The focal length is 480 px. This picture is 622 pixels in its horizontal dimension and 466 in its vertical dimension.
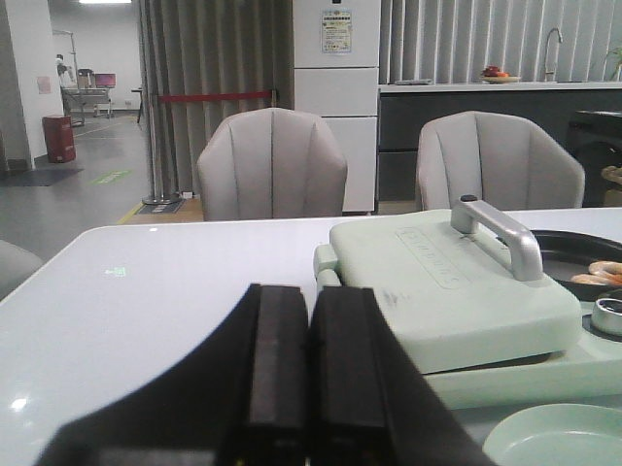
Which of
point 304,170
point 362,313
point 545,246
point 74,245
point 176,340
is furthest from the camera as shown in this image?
point 304,170

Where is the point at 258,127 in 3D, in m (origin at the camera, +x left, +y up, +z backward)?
(0.181, 0.283, -1.604)

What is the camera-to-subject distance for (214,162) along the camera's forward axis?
150.9 centimetres

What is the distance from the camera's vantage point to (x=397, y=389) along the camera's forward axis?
0.079m

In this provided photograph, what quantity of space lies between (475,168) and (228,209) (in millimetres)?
786

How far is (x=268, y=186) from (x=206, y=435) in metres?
1.585

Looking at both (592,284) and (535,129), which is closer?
(592,284)

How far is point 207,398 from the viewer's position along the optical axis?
0.234 feet

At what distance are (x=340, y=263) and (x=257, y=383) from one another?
1.367ft

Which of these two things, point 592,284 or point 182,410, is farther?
point 592,284

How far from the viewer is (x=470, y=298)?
0.388 metres

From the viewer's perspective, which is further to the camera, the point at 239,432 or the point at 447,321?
the point at 447,321

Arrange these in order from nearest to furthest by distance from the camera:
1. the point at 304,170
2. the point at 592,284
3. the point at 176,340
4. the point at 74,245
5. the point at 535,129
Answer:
the point at 592,284 → the point at 176,340 → the point at 74,245 → the point at 535,129 → the point at 304,170

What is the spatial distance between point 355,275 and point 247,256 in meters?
0.336

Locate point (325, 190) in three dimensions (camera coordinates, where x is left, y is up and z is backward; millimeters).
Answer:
(-43, 68, -1559)

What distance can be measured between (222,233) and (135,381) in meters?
0.438

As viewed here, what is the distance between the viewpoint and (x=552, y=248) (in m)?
0.602

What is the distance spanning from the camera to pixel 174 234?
2.862ft

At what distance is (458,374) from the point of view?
362mm

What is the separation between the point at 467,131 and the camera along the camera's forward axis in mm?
1431

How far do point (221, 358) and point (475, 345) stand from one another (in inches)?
12.39

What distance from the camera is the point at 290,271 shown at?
0.701 metres

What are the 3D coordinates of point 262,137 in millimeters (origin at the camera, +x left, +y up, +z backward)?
(166, 251, -1610)
